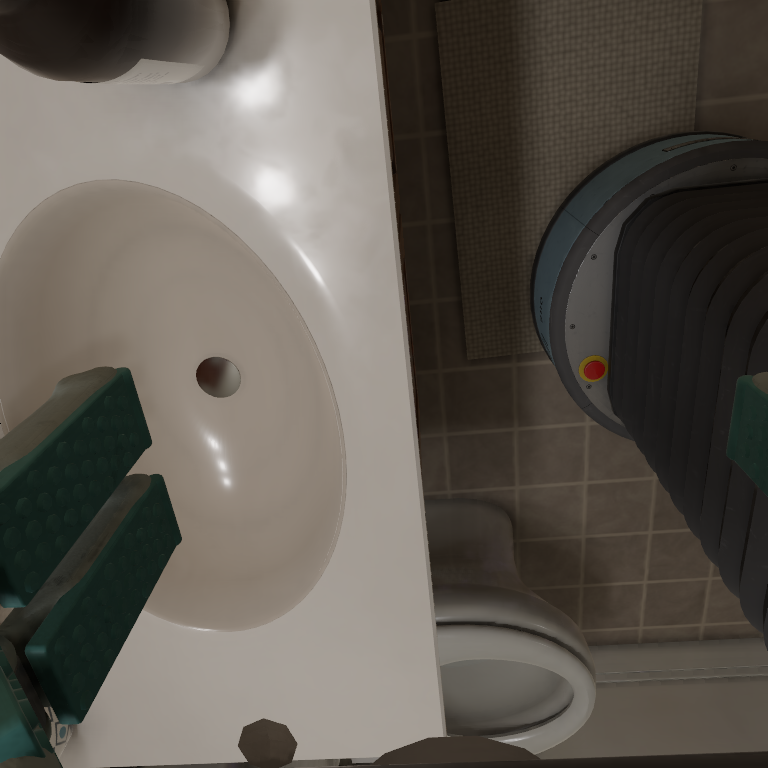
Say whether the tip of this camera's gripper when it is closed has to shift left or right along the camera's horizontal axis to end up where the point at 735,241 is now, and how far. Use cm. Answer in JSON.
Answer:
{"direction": "right", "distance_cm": 36.1}

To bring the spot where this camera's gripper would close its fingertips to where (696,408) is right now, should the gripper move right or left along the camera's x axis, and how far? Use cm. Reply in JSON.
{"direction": "right", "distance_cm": 33.7}

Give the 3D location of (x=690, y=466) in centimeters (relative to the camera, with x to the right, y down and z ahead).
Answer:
(35.6, 9.6, 72.3)

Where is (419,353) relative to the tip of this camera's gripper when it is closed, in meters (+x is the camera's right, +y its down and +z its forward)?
(0.062, -0.074, 1.145)

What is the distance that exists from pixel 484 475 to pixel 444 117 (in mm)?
751

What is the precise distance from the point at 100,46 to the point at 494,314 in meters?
1.054

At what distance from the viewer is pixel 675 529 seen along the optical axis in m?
1.449

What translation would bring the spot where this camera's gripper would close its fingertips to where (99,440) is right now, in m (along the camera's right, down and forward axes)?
(-0.062, -0.001, -0.019)

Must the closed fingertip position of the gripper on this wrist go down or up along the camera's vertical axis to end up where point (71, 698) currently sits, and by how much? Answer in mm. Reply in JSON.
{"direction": "down", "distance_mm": 40}

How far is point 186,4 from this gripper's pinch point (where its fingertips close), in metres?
0.250

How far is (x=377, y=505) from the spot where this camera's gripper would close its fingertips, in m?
0.367

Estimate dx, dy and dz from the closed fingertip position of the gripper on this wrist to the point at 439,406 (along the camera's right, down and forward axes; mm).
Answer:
(108, 37, 1197)

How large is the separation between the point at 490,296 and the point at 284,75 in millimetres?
895

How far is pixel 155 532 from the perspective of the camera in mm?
131

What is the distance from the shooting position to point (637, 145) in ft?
3.355

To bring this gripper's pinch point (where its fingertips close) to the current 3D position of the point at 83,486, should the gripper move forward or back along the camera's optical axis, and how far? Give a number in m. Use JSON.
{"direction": "back", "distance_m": 0.025}

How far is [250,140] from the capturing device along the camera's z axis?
0.375m

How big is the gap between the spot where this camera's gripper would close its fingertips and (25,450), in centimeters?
7.5

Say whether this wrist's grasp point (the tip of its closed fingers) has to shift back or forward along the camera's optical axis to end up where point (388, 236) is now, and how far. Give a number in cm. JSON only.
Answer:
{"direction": "forward", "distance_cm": 26.5}

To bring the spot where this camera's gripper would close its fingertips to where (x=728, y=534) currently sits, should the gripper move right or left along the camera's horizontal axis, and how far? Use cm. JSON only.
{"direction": "right", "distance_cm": 34.6}
